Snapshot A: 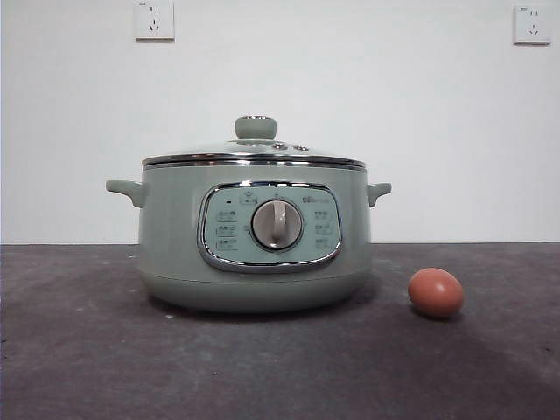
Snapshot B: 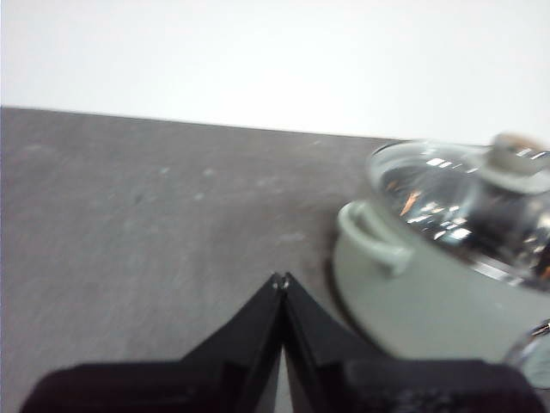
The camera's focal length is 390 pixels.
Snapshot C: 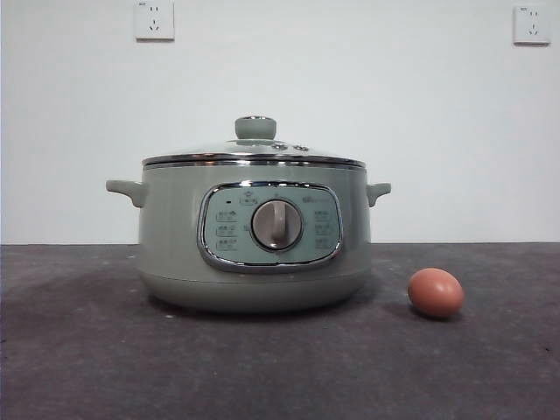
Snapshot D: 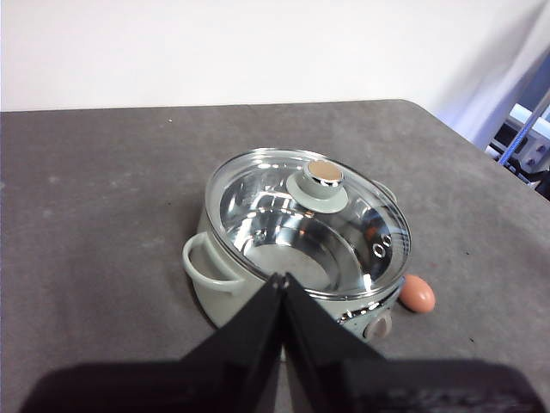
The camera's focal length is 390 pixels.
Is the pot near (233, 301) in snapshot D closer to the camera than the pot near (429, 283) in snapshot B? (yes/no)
no
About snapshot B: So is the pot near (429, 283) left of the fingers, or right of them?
right
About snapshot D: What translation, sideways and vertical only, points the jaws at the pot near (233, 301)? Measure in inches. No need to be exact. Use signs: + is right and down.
-2, 6
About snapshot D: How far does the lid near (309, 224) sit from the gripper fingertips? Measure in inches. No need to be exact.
17
